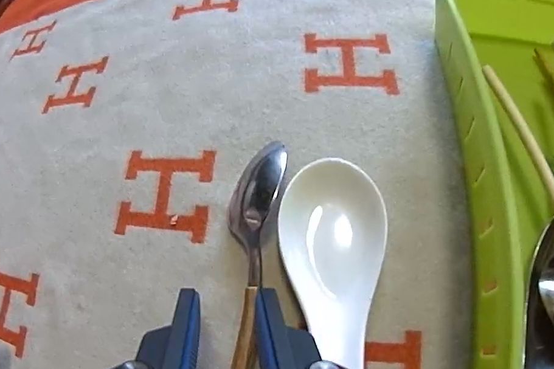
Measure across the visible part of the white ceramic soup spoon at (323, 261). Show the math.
True span ≈ 3.7 cm
Edges: (279, 254), (381, 272)
Span in the image = √((381 - 279)² + (272 - 254)²) = 104 px
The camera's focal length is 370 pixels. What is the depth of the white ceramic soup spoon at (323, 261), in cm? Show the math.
Depth = focal length × true span / span in the image = 370 × 3.7 / 104 = 13.2 cm
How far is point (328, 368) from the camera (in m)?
0.081
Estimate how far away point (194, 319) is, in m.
0.109
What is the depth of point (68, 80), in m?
0.235
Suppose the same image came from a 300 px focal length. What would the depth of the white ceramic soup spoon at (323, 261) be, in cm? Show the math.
Depth = focal length × true span / span in the image = 300 × 3.7 / 104 = 10.7 cm
